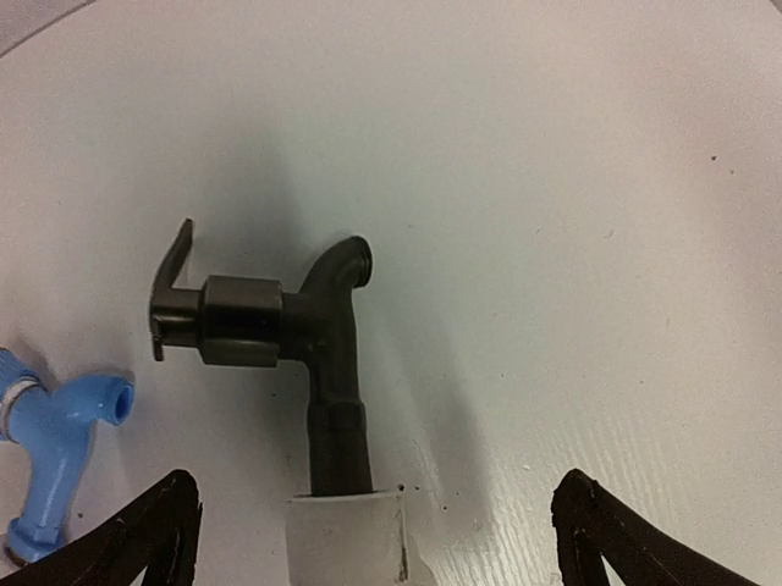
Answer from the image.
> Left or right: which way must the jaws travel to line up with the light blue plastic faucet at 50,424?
left
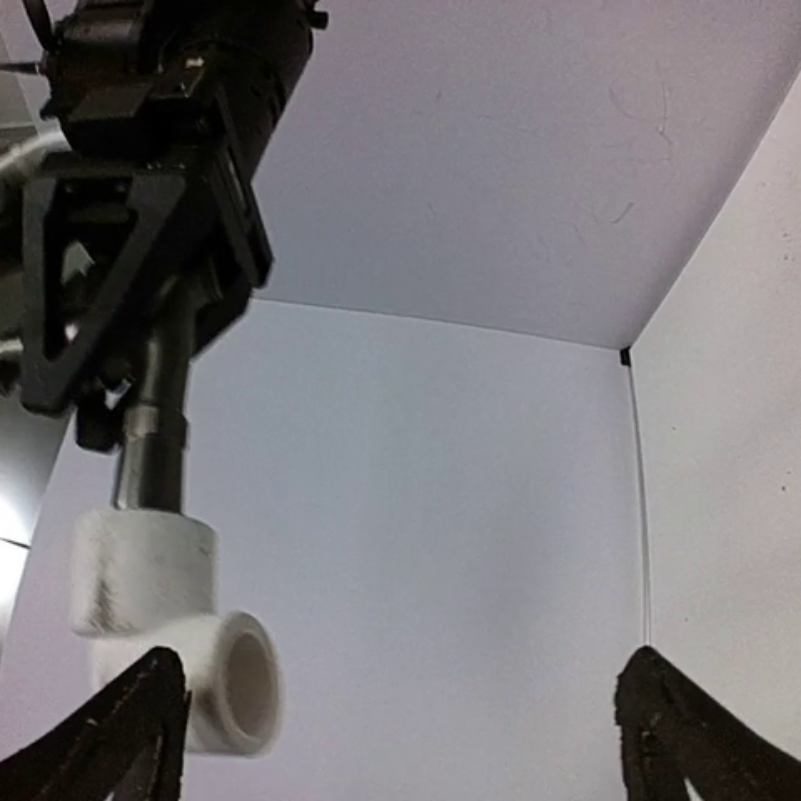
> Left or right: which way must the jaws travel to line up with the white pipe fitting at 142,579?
left
